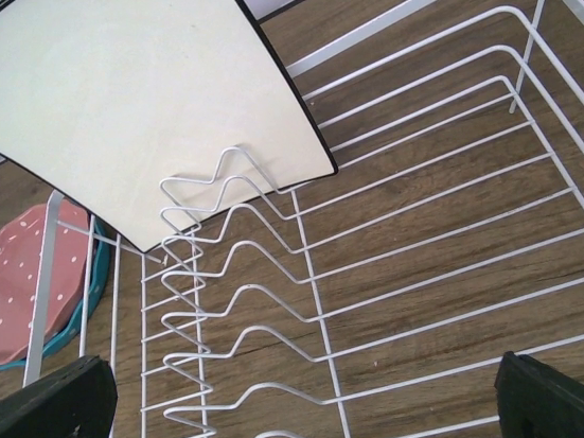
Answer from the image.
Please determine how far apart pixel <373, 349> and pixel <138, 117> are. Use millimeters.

242 mm.

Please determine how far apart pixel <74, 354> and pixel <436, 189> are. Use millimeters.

394 mm.

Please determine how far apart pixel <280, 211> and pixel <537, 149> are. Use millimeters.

219 mm.

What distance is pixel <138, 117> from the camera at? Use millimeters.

302 mm.

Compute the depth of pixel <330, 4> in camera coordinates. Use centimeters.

49.3 cm.

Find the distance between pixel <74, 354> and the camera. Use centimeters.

42.9 cm.

